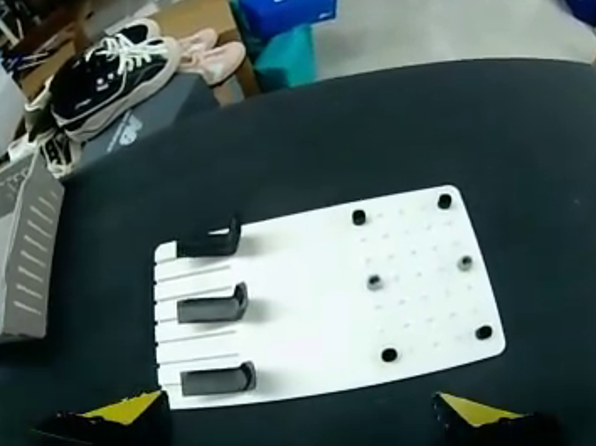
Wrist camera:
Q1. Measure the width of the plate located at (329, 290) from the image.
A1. The physical width of the plate located at (329, 290) comes out to 15.8 cm.

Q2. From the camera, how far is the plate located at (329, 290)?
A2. By my estimate, the plate located at (329, 290) is 29.3 cm from the camera.

